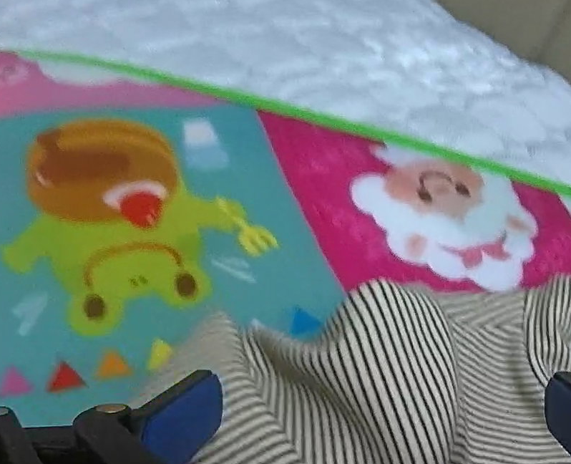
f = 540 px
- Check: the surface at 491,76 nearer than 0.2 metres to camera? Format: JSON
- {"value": false}
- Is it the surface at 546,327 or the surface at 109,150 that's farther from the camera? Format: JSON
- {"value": "surface at 109,150"}
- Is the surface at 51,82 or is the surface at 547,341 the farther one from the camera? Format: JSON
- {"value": "surface at 51,82"}
